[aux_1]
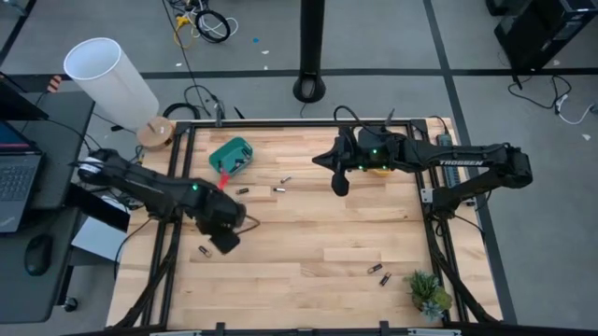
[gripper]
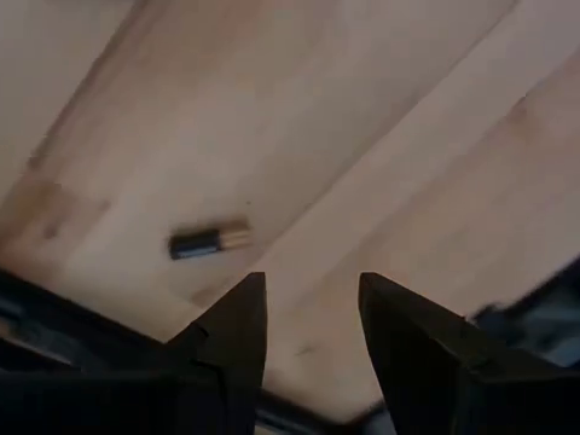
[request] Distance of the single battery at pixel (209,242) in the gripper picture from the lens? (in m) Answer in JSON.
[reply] {"estimate_m": 0.233}
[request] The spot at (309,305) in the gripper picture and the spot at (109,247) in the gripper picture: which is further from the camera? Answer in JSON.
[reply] {"estimate": "spot at (309,305) in the gripper picture"}
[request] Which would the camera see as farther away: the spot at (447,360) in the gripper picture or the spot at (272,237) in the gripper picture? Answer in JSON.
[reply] {"estimate": "spot at (272,237) in the gripper picture"}
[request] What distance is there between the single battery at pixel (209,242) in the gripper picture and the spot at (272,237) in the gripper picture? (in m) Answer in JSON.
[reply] {"estimate_m": 0.039}
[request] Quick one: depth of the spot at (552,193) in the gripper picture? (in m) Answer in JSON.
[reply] {"estimate_m": 0.267}
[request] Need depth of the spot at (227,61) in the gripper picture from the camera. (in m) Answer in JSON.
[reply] {"estimate_m": 0.190}
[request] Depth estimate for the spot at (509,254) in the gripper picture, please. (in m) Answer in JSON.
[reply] {"estimate_m": 0.290}
